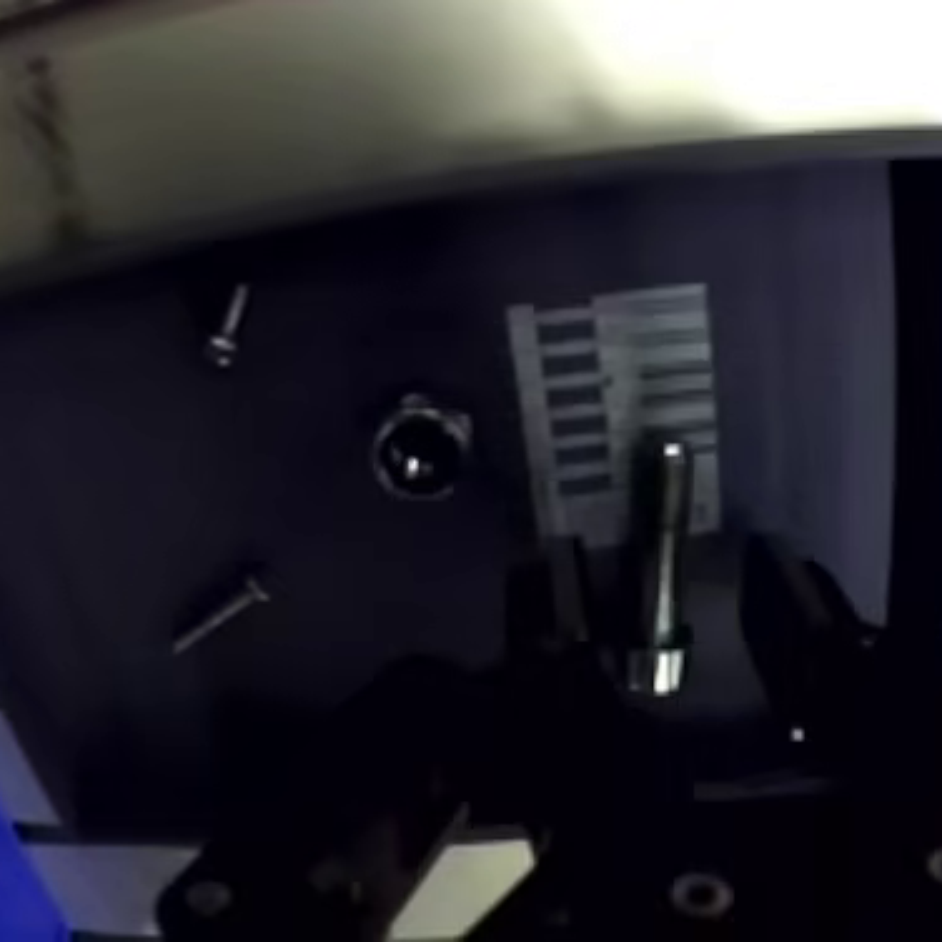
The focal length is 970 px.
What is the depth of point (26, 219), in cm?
16.7
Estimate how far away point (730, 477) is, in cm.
18.2
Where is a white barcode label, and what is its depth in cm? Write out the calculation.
Position in the image: (612, 354)
Edges: (524, 430), (712, 405)
Span in the image = √((712 − 524)² + (430 − 405)²) = 190 px
True span ≈ 3.5 cm
Distance from the camera = focal length × true span ÷ span in the image = 970 × 3.5 ÷ 190 = 17.9 cm
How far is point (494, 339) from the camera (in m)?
0.171
